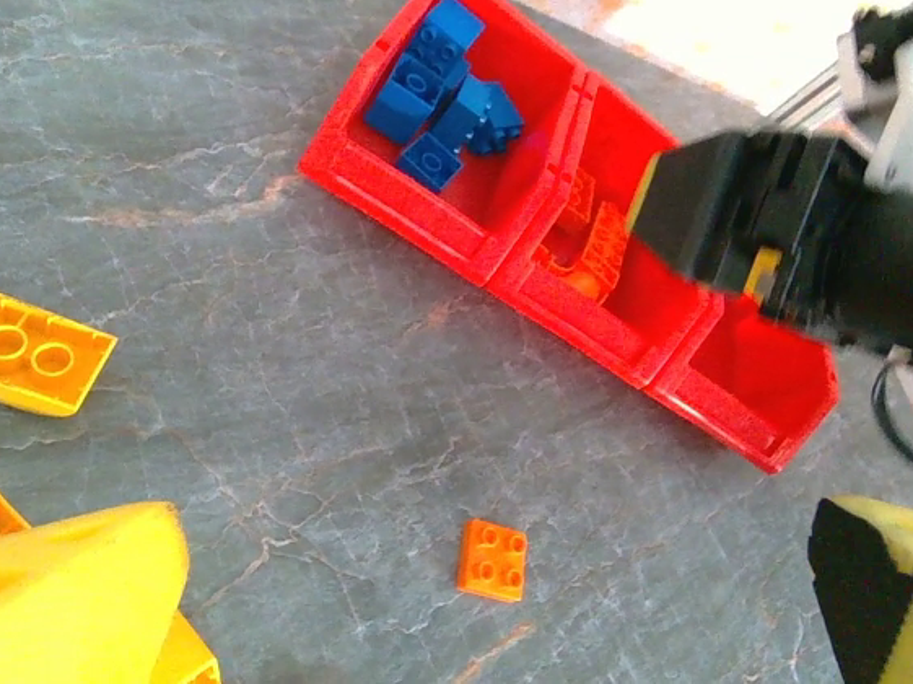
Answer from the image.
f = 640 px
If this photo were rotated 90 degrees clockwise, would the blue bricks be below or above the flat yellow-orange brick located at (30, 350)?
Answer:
below
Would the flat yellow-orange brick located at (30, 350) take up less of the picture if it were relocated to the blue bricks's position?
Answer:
yes
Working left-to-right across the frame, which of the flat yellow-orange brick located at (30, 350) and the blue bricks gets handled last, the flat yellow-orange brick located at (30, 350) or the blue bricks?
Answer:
the blue bricks
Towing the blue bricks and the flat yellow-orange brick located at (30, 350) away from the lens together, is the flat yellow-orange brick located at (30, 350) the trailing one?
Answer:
yes
